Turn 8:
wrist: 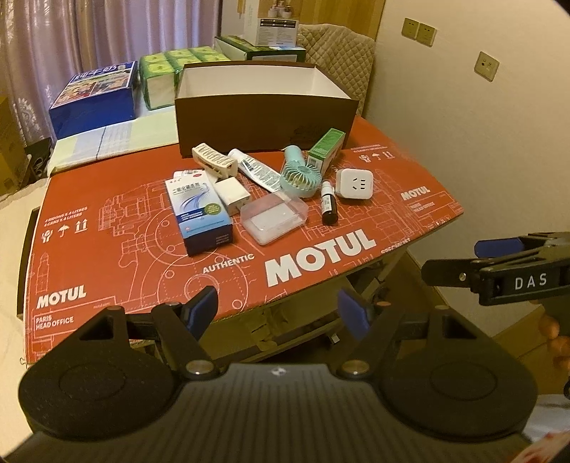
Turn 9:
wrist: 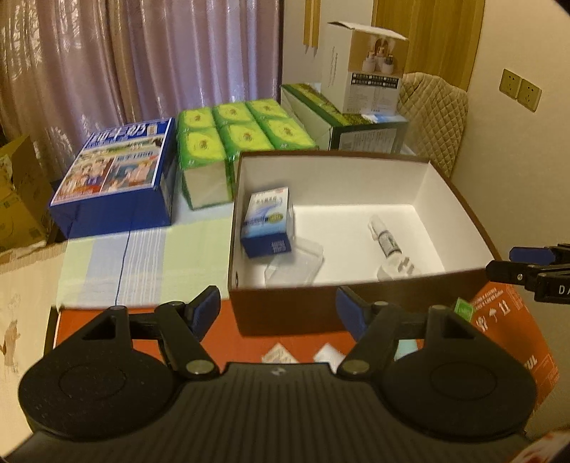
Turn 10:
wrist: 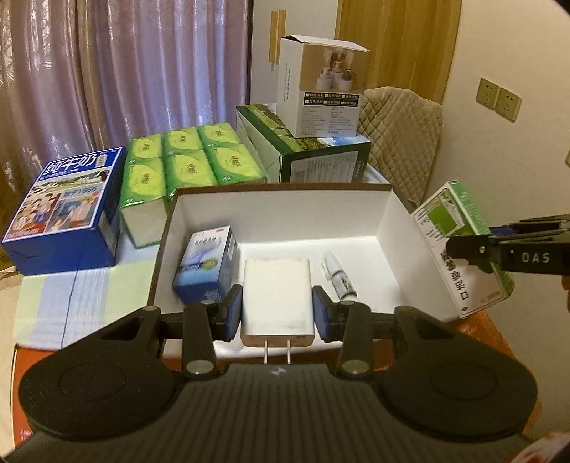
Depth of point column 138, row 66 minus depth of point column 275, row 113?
about 455 mm
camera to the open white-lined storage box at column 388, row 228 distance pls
about 420 mm
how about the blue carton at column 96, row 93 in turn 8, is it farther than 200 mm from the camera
yep
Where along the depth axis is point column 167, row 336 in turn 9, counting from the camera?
about 73 mm
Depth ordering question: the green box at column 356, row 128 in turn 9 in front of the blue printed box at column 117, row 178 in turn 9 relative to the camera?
nope
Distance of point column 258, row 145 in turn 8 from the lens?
about 485 mm
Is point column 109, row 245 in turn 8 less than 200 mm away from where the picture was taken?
nope
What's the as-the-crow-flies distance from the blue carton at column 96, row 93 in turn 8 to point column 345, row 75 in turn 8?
about 953 mm
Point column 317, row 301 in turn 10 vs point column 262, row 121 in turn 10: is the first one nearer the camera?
yep
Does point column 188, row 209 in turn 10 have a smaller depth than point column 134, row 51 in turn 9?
yep
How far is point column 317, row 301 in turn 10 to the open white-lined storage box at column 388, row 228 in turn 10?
about 339 mm
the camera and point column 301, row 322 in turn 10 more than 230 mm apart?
nope
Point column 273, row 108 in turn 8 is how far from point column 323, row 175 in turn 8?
about 149 mm
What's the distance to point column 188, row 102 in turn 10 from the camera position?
about 1219 mm
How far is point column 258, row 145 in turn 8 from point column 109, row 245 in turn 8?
about 315 mm
